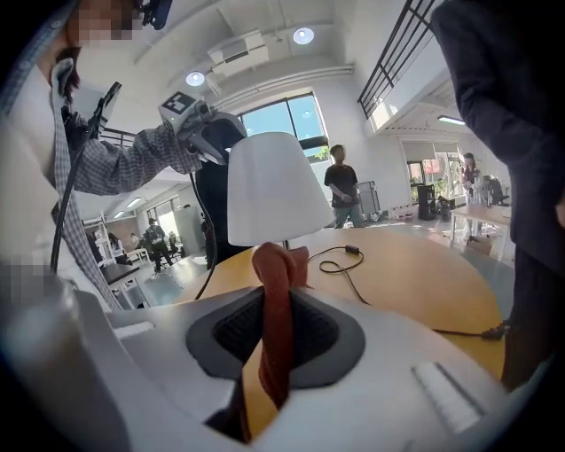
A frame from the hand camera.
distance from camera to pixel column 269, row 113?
Looks like 3.4 meters.
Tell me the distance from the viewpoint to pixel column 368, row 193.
About 3.1 meters.
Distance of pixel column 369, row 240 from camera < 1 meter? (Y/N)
Y
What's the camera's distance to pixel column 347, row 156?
I'd estimate 3.1 meters.
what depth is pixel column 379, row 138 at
Estimated at 2.8 meters.
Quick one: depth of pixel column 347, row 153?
Estimated at 3.1 meters.
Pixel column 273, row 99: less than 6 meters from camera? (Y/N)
Y
